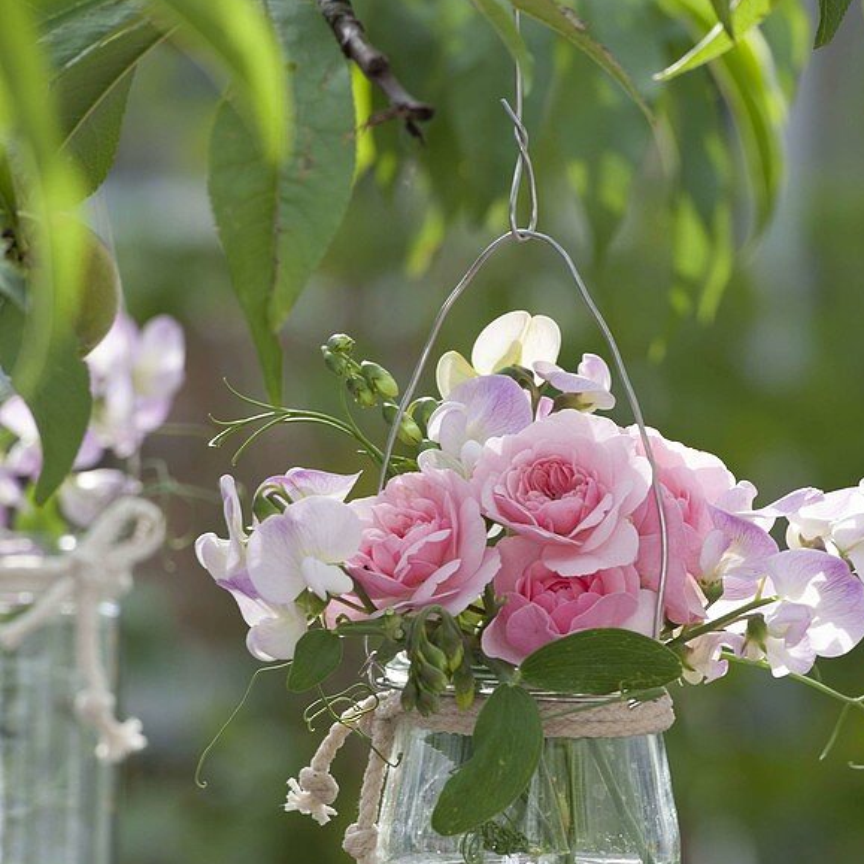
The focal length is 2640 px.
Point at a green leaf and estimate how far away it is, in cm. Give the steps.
Location: (288, 188)
Opposite edges: (272, 391), (311, 5)
Apparent size = √((311 - 272)² + (391 - 5)²) = 388 px
Real size ≈ 9.4 cm
Distance from the camera = focal length · real size / apparent size = 2640 · 9.4 / 388 = 64.0 cm
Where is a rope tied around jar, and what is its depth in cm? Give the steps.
Location: (449, 722)
Opposite edges: (288, 793), (669, 697)
Apparent size = √((669 - 288)² + (793 - 697)²) = 393 px
Real size ≈ 10.5 cm
Distance from the camera = focal length · real size / apparent size = 2640 · 10.5 / 393 = 70.5 cm
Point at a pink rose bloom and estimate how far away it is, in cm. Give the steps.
Location: (690, 523)
Opposite edges: (687, 621), (688, 445)
Apparent size = √((688 - 687)² + (621 - 445)²) = 176 px
Real size ≈ 4.6 cm
Distance from the camera = focal length · real size / apparent size = 2640 · 4.6 / 176 = 69.0 cm
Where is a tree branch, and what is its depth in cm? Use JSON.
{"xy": [335, 5], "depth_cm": 71.7}
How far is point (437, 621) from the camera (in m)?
0.664
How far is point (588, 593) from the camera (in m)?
0.677
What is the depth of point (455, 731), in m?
0.683
